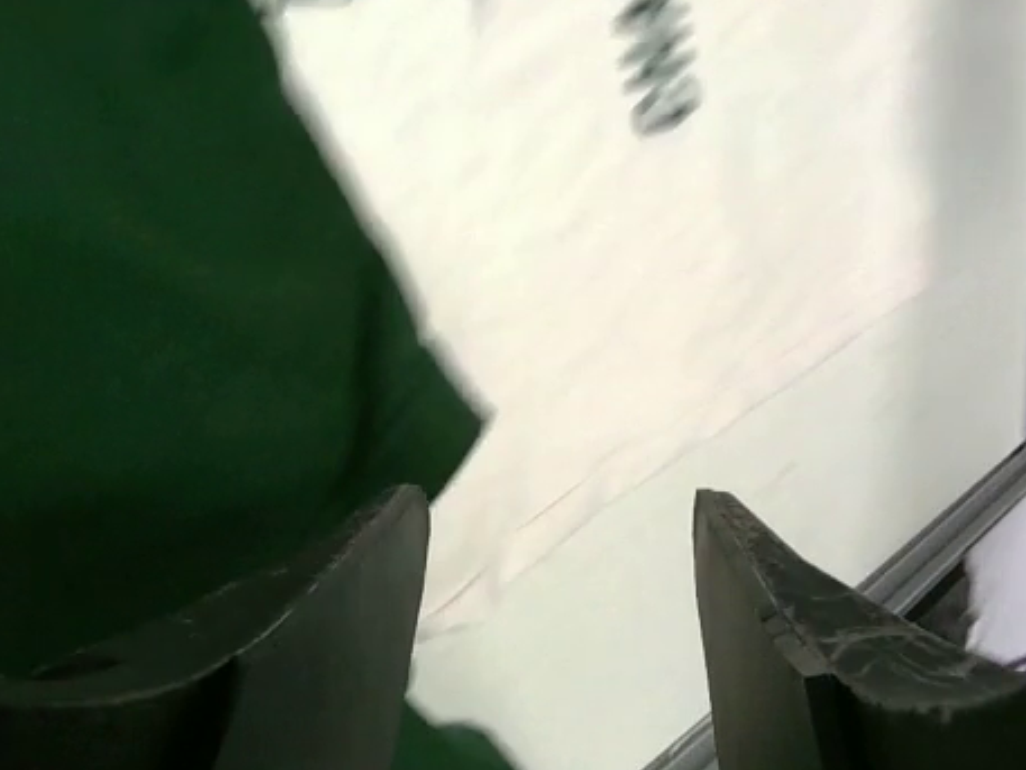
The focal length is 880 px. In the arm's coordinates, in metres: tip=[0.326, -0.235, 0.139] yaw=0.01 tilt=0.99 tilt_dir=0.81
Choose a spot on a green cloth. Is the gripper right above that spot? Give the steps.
Green cloth: pixel (160, 362)
Going straight down, the gripper lands at: (238, 399)
Error right in the picture ≈ -0.019 m
Error up in the picture ≈ 0.012 m
Picture right, in the arm's axes = (cos(yaw), sin(yaw)) = (cos(0.01), sin(0.01)) = (1.000, 0.010)
Picture up, in the arm's axes = (-sin(yaw), cos(yaw)) = (-0.010, 1.000)
Move = error right × picture right + error up × picture up = -0.019 × (1.000, 0.010) + 0.012 × (-0.010, 1.000) = (-0.019, 0.012) m
Target = tip + move = (0.326, -0.235) + (-0.019, 0.012) = (0.307, -0.223) m
Length of the move = √((-0.019)² + 0.012²) = 0.022 m
Lined up (within 0.02 m)? 0.022 ≥ 0.02, so no
